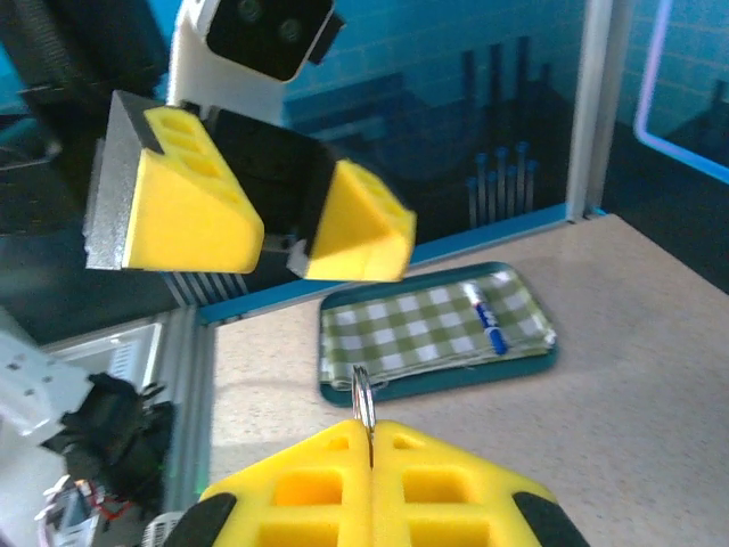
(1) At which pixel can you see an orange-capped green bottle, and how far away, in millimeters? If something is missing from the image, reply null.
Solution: null
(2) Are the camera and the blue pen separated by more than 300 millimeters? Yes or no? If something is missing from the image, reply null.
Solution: yes
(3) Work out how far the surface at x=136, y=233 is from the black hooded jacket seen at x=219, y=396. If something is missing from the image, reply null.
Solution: null
